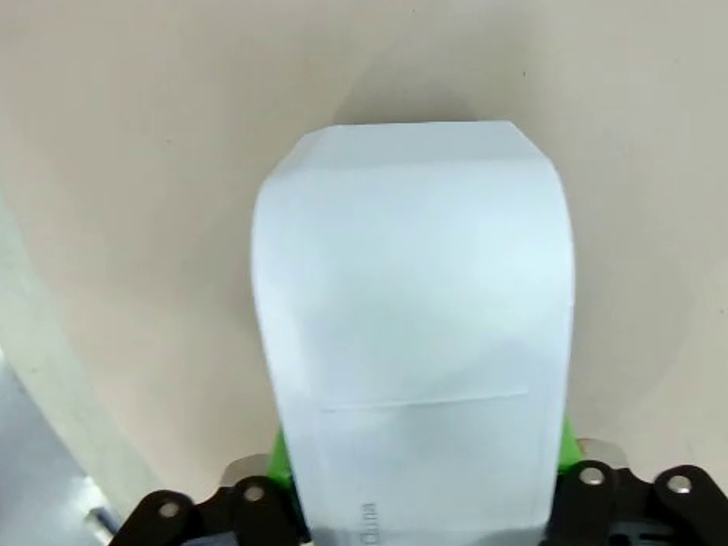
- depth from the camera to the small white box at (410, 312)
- around 0.084 m
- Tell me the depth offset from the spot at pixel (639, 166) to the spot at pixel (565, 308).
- around -0.052 m
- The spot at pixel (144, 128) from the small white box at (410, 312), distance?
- around 0.100 m
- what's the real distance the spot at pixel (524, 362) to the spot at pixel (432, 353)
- around 0.015 m
